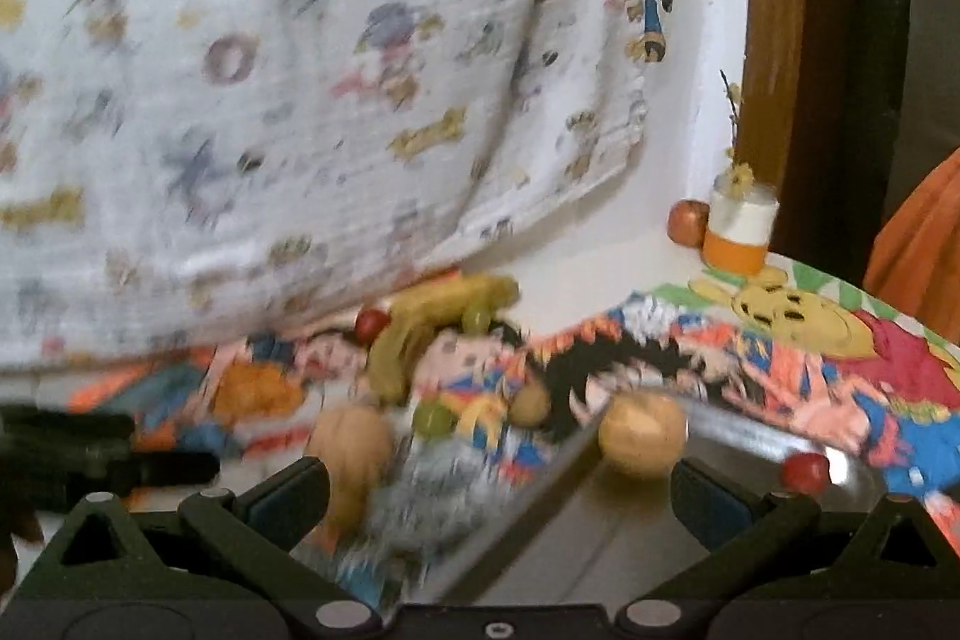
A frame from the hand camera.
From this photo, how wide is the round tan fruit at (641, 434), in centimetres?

5.3 cm.

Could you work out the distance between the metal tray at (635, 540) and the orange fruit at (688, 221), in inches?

18.7 in.

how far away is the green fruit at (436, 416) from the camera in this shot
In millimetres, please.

333 mm.

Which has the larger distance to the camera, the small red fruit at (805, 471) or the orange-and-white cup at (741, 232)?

The orange-and-white cup.

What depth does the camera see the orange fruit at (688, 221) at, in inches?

24.9 in.

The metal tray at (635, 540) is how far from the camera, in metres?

0.267 m.

